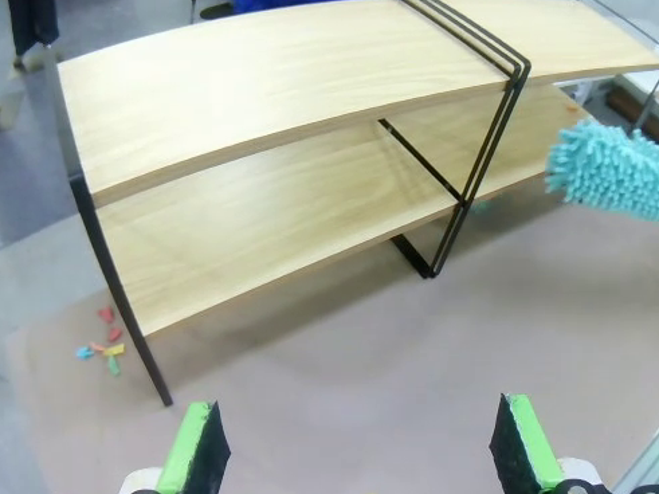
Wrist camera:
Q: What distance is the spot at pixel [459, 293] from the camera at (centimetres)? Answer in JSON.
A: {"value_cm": 69.8}
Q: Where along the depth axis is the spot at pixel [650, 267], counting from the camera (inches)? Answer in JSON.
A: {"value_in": 30.8}
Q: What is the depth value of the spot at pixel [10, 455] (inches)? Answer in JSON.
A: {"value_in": 42.8}
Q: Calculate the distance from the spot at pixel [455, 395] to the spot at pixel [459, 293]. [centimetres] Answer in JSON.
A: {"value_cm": 16.4}
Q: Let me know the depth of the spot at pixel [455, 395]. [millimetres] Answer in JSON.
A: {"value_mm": 593}
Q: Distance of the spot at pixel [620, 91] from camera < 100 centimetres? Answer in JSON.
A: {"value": false}
